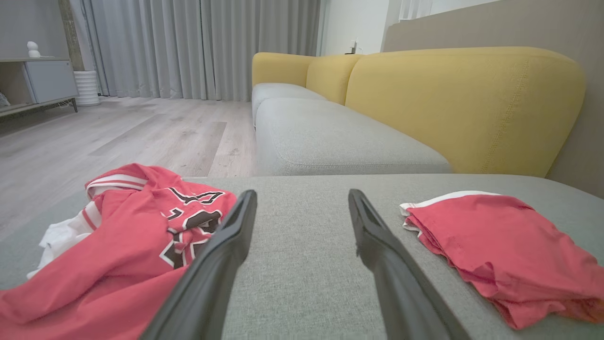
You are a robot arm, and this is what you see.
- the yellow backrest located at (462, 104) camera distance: 0.72 m
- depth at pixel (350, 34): 2.21 m
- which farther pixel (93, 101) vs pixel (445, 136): pixel (93, 101)
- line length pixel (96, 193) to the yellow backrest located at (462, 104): 0.92 m
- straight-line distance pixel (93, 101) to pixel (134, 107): 0.41 m
